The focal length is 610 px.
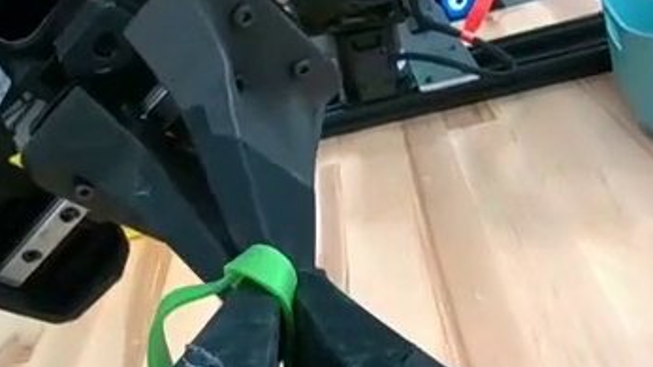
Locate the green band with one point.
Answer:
[264,273]

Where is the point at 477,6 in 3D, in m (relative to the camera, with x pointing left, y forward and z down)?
(-0.121, 0.531, -0.145)

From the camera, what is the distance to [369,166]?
49.2cm

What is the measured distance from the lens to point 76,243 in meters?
0.198

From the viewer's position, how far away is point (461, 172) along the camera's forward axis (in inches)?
18.04

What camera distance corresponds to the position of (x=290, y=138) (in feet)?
0.506

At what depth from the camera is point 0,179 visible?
0.559ft

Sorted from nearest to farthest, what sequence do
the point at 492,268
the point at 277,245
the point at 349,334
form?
the point at 349,334, the point at 277,245, the point at 492,268

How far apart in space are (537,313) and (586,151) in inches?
6.03

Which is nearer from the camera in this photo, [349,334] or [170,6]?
[349,334]

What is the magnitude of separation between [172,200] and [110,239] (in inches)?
3.08

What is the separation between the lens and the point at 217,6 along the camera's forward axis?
143 mm

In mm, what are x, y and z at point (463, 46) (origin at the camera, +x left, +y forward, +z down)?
(-114, 549, -117)

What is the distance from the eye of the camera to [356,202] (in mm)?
456

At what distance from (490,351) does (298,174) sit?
0.705 feet

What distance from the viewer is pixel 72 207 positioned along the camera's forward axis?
179mm

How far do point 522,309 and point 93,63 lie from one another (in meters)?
0.263

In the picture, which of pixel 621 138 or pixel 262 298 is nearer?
pixel 262 298
